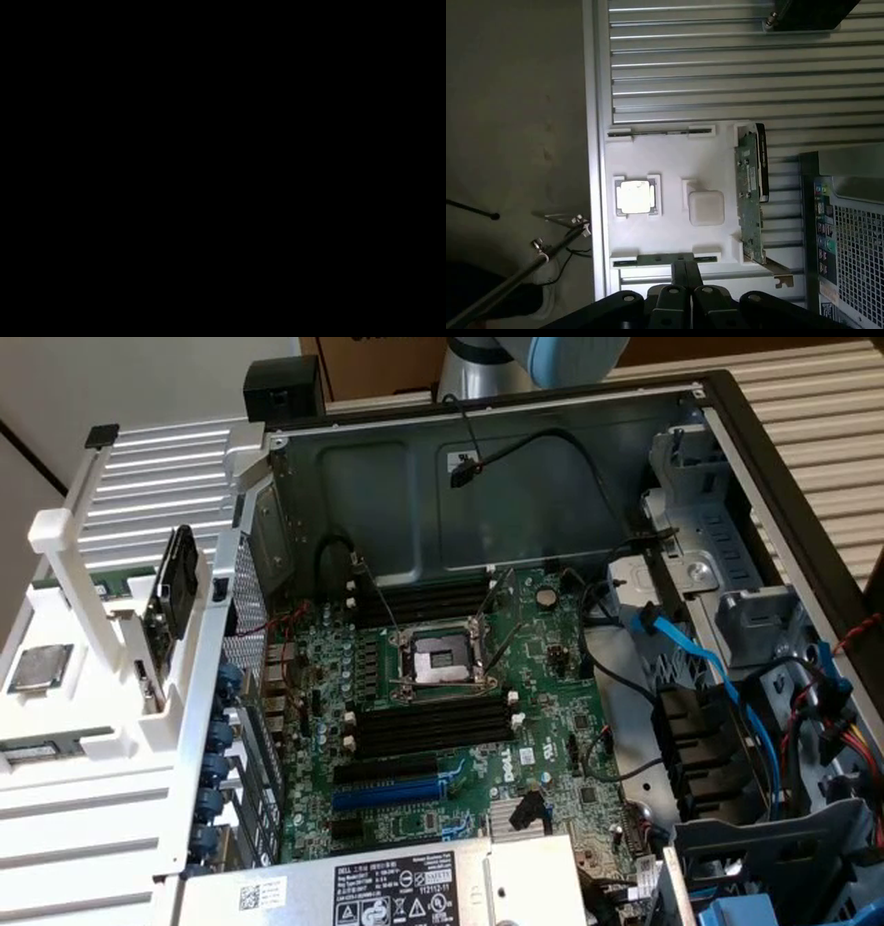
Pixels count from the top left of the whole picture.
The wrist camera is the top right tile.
- true distance the white block near (x=706, y=206) to the ram near (x=651, y=259): 165 millimetres.
- width (the white block near (x=706, y=206)): 29 millimetres.
- depth at the square processor near (x=637, y=198): 355 millimetres.
- the ram near (x=651, y=259) distance to camera: 355 millimetres.
